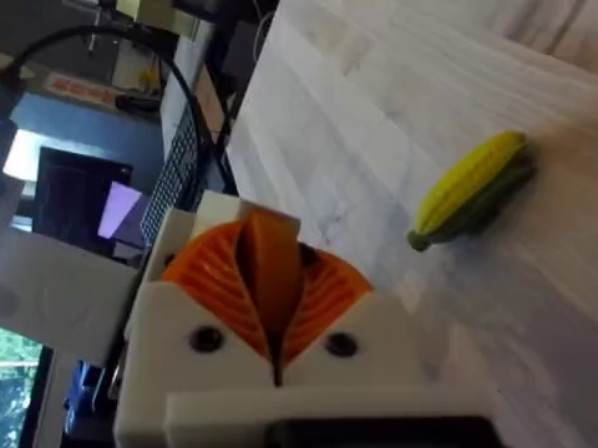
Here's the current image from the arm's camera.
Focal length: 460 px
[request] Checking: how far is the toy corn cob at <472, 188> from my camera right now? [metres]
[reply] 0.272
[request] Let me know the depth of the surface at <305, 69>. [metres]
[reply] 0.595
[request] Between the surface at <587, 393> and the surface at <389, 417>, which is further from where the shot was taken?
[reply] surface at <587, 393>
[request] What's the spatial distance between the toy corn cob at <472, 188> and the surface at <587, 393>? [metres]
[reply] 0.116
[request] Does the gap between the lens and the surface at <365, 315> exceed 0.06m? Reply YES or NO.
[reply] YES
